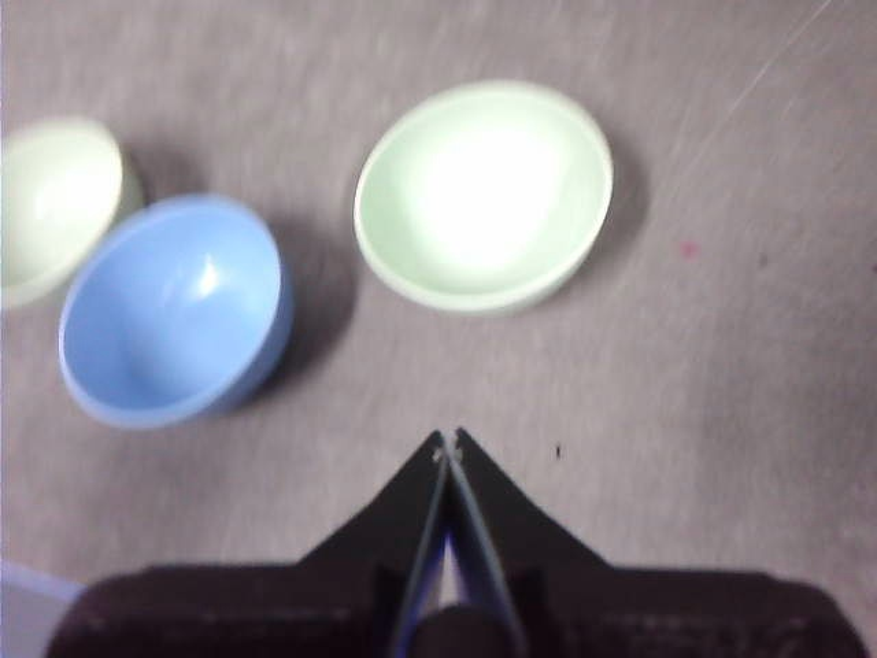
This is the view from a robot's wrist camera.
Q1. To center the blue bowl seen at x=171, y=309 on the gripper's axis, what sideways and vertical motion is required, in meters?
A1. 0.180 m left and 0.063 m down

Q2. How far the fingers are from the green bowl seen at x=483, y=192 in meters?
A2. 0.270 m

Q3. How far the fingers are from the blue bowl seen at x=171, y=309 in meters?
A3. 0.327 m

